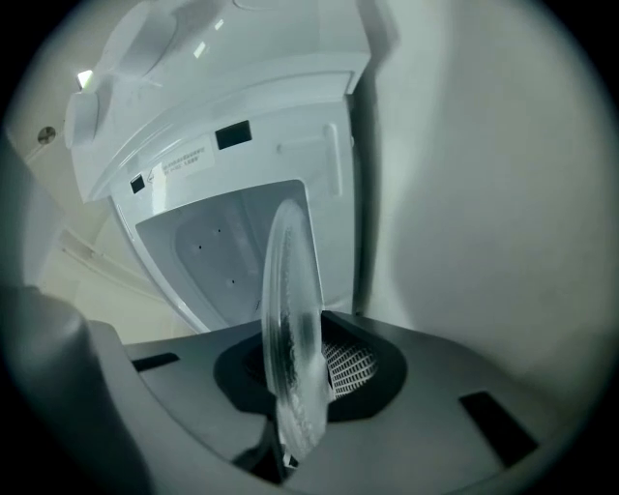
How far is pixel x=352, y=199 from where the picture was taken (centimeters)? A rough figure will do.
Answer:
Around 9 centimetres.
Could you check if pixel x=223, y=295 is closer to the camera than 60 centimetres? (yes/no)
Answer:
Yes
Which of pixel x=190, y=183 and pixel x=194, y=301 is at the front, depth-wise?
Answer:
pixel x=190, y=183
